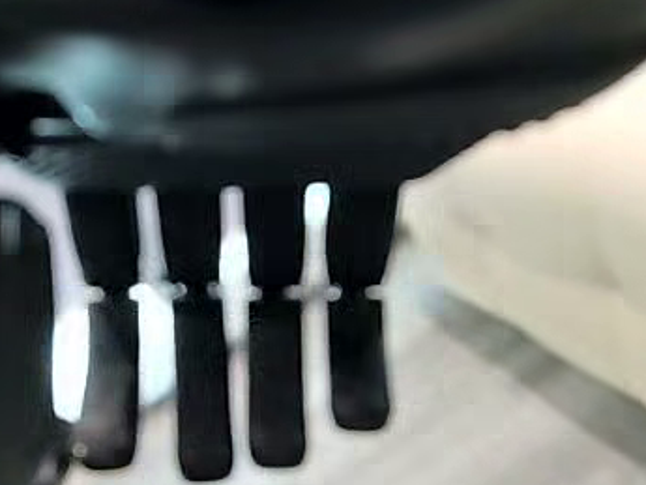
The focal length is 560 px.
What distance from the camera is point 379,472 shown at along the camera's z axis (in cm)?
73.7

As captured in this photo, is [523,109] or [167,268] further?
[167,268]

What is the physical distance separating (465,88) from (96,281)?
8.5 centimetres

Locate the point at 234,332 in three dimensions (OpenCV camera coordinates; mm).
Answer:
(-20, 20, 122)

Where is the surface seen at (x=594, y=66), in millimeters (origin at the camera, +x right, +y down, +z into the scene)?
(27, -17, 62)

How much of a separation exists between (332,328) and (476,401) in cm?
70.4

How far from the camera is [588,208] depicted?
0.533 metres

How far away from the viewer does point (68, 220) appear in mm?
108

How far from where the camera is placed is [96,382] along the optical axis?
0.109 meters

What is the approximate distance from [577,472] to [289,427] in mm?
627

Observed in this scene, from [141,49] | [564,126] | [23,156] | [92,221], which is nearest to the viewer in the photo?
[141,49]

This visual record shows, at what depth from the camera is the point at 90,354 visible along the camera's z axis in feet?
0.367

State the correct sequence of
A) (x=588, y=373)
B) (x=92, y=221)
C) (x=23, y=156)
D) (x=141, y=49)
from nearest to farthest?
(x=141, y=49) → (x=23, y=156) → (x=92, y=221) → (x=588, y=373)

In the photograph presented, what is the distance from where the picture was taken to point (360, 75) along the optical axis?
0.190 ft

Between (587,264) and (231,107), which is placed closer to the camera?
(231,107)

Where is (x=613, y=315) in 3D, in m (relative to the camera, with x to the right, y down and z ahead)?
(0.288, 0.076, 0.597)

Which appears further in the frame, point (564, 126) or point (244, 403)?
point (564, 126)

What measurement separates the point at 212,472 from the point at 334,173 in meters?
0.067

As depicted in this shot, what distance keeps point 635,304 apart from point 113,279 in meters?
0.547

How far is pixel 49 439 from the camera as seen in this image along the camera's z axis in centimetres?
7.7

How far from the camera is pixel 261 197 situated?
10.5 cm

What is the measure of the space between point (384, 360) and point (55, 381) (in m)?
0.067

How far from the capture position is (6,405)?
0.222 ft
